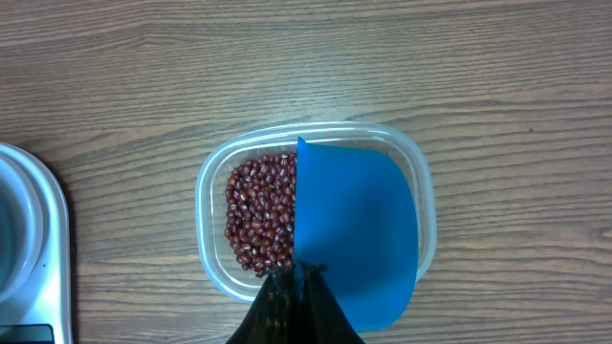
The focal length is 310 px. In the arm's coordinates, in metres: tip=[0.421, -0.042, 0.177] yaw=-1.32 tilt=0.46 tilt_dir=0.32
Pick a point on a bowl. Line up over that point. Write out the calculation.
Bowl: pixel (375, 137)
Where the gripper would land: (310, 216)
Gap right in the picture ~ 0.044 m
Gap up in the picture ~ 0.061 m
Picture right, in the arm's axes = (cos(yaw), sin(yaw)) = (cos(-1.32), sin(-1.32)) = (0.248, -0.969)
Picture up, in the arm's axes = (-sin(yaw), cos(yaw)) = (0.969, 0.248)
Move = gap right * picture right + gap up * picture up = 0.044 * (0.248, -0.969) + 0.061 * (0.969, 0.248) = (0.070, -0.028) m
Goal = tip + move = (0.421, -0.042) + (0.070, -0.028) = (0.491, -0.070) m
Length of the move = sqrt(0.070**2 + (-0.028)**2) = 0.075 m
Lined up before the move (within 0.02 m)? 0.075 >= 0.02, so no
